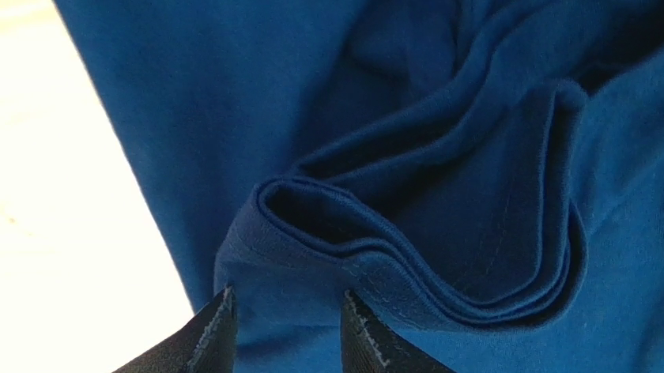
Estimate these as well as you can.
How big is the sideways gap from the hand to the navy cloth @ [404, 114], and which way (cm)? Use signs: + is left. -3.4
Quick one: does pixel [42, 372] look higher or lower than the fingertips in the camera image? lower
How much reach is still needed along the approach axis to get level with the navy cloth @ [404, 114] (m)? 0.044
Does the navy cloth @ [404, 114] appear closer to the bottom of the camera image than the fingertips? no
